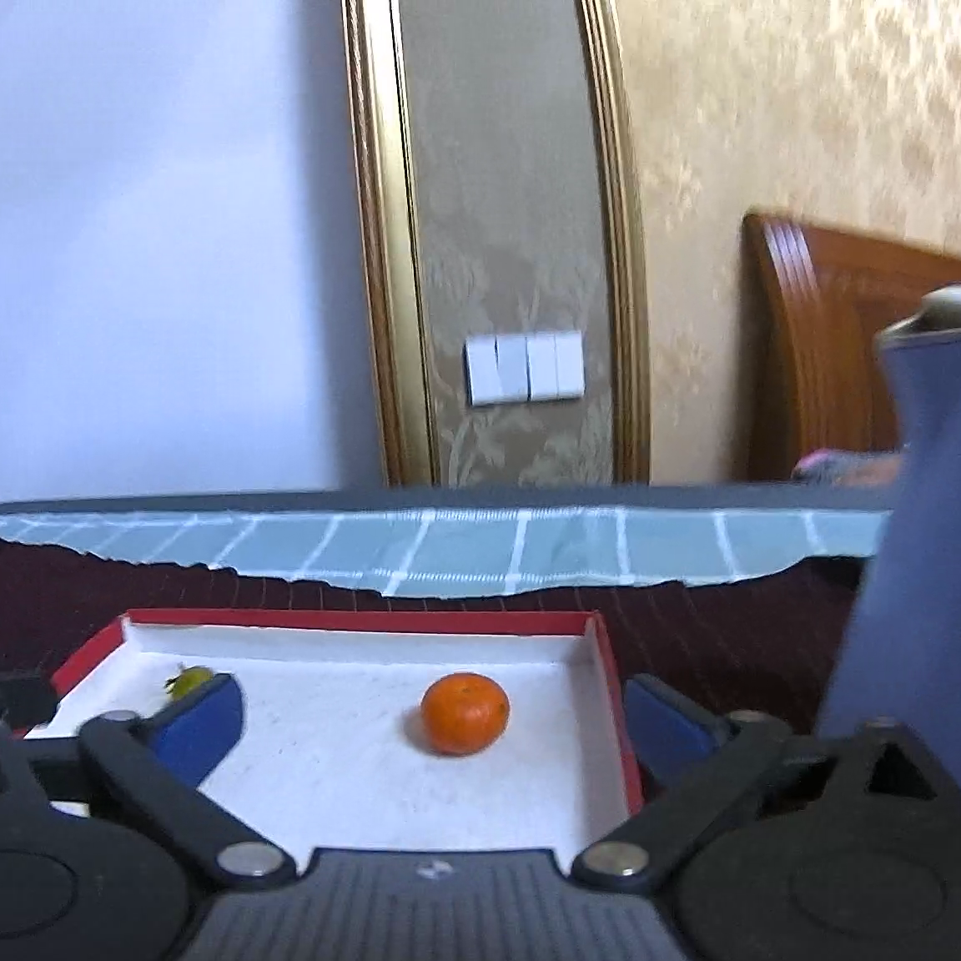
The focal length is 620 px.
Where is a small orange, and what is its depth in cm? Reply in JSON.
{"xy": [465, 709], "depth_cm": 28.9}
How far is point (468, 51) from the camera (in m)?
0.716
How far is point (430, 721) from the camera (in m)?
0.295
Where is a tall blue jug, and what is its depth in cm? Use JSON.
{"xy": [952, 668], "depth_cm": 15.4}
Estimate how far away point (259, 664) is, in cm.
38.6
